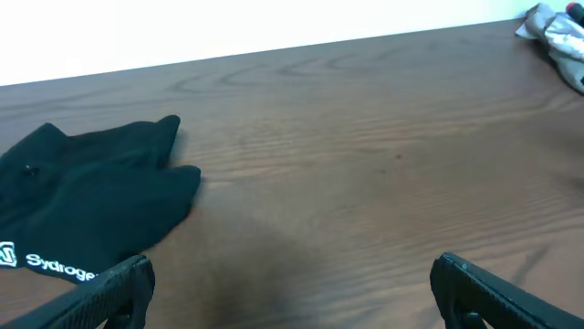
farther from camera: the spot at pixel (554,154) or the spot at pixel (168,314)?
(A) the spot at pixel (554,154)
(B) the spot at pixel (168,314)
A
